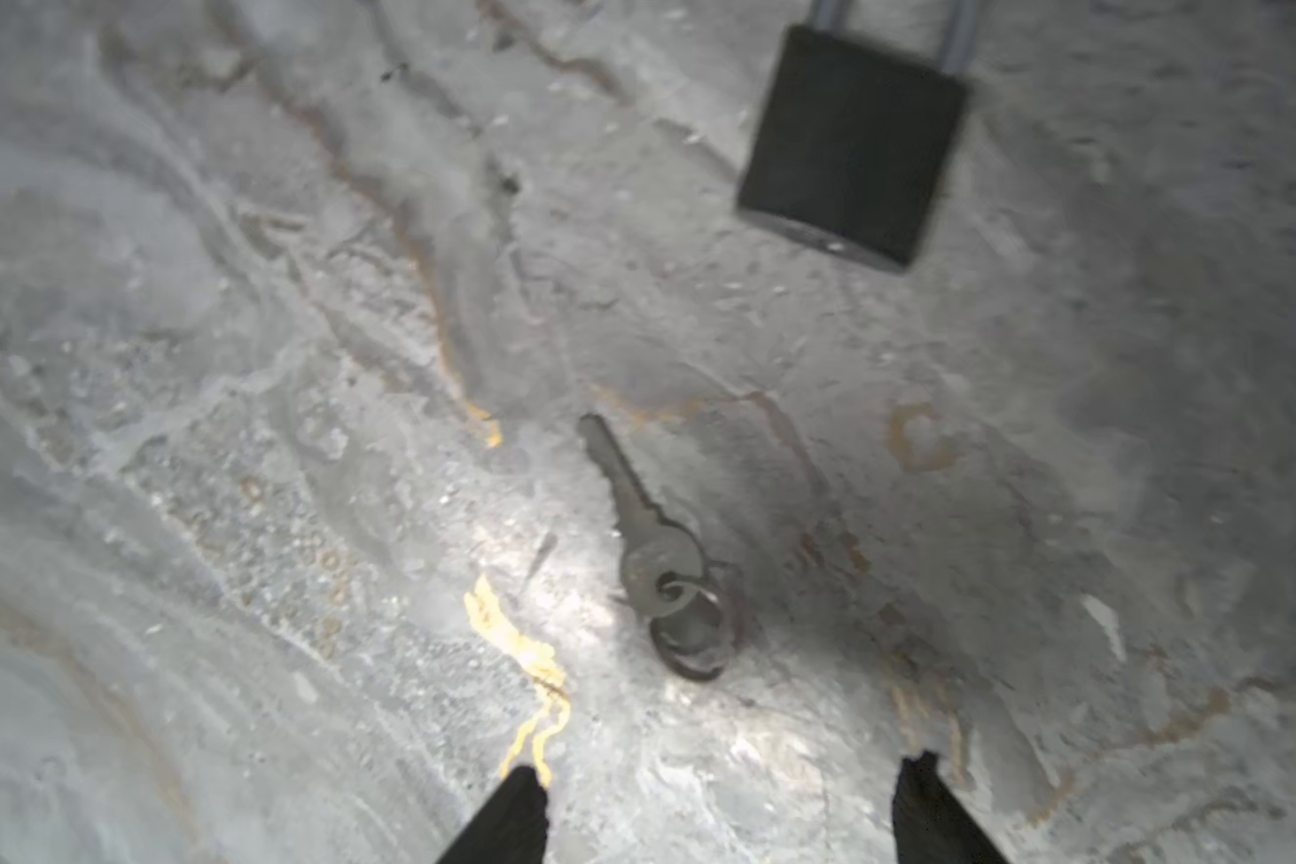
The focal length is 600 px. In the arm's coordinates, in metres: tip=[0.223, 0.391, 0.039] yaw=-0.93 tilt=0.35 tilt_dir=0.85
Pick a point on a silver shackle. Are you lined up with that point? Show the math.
Silver shackle: at (834, 11)
Where the gripper would land: (724, 699)
Offset right in the image ≈ 0.021 m
Offset up in the image ≈ 0.122 m
Image right, in the arm's axes = (cos(yaw), sin(yaw)) = (cos(-0.93), sin(-0.93)) = (0.598, -0.802)
Image up, in the arm's axes = (-sin(yaw), cos(yaw)) = (0.802, 0.598)
Move = offset right × image right + offset up × image up = 0.021 × (0.598, -0.802) + 0.122 × (0.802, 0.598) = (0.110, 0.056) m
Goal = tip + move = (0.223, 0.391) + (0.110, 0.056) = (0.333, 0.447) m
Distance to move = √(0.110² + 0.056²) = 0.123 m
Lined up (within 0.02 m)? 0.123 ≥ 0.02, so no
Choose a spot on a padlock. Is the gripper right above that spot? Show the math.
Padlock: at (864, 111)
Where the gripper would land: (724, 699)
Offset right in the image ≈ 0.024 m
Offset up in the image ≈ 0.103 m
Image right, in the arm's axes = (cos(yaw), sin(yaw)) = (cos(-0.93), sin(-0.93)) = (0.598, -0.802)
Image up, in the arm's axes = (-sin(yaw), cos(yaw)) = (0.802, 0.598)
Move = offset right × image right + offset up × image up = 0.024 × (0.598, -0.802) + 0.103 × (0.802, 0.598) = (0.097, 0.042) m
Goal = tip + move = (0.223, 0.391) + (0.097, 0.042) = (0.320, 0.433) m
Distance to move = √(0.097² + 0.042²) = 0.106 m
Lined up (within 0.02 m)? 0.106 ≥ 0.02, so no
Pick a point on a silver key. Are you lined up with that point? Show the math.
Silver key: at (663, 554)
Where the gripper would land: (724, 699)
Offset right in the image ≈ -0.012 m
Offset up in the image ≈ 0.029 m
Image right, in the arm's axes = (cos(yaw), sin(yaw)) = (cos(-0.93), sin(-0.93)) = (0.598, -0.802)
Image up, in the arm's axes = (-sin(yaw), cos(yaw)) = (0.802, 0.598)
Move = offset right × image right + offset up × image up = -0.012 × (0.598, -0.802) + 0.029 × (0.802, 0.598) = (0.016, 0.027) m
Goal = tip + move = (0.223, 0.391) + (0.016, 0.027) = (0.239, 0.418) m
Distance to move = √(0.016² + 0.027²) = 0.031 m
Lined up (within 0.02 m)? 0.031 ≥ 0.02, so no
